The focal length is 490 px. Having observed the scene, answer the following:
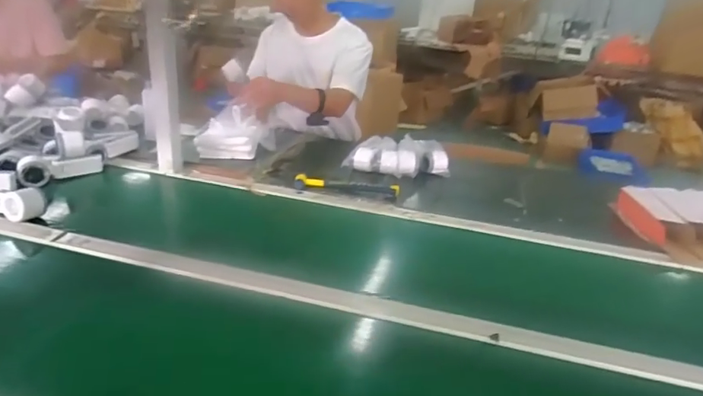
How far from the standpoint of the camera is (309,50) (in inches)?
62.71

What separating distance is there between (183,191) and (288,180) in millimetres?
249

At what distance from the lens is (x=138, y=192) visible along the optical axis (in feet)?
4.03

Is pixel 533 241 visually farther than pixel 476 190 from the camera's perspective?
No

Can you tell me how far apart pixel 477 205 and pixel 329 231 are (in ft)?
1.41

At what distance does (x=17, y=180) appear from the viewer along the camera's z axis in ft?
3.41

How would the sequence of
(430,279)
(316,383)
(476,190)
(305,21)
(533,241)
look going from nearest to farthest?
(316,383)
(533,241)
(430,279)
(476,190)
(305,21)

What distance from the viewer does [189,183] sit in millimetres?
1148

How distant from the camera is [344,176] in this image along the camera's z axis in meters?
1.29

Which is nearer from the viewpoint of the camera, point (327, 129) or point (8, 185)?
point (8, 185)

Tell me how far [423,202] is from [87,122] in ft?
2.98

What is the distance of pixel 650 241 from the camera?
1.05m

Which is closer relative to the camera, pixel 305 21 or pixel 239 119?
pixel 239 119

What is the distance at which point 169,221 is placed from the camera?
1242 mm

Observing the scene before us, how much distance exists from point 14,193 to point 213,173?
1.309ft

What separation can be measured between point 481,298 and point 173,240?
77.2cm

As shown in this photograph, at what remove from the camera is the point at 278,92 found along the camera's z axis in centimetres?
144.5

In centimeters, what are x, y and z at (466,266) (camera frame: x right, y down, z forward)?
(25.4, 15.0, 109.5)

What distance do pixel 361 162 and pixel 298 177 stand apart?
0.19 meters

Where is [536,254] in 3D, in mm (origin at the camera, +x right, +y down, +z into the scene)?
(380, 116, 1014)

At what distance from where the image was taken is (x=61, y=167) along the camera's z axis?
109.9cm

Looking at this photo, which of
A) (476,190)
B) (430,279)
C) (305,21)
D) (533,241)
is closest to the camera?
(533,241)

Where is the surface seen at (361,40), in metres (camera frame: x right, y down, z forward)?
(0.031, -0.508, 1.581)
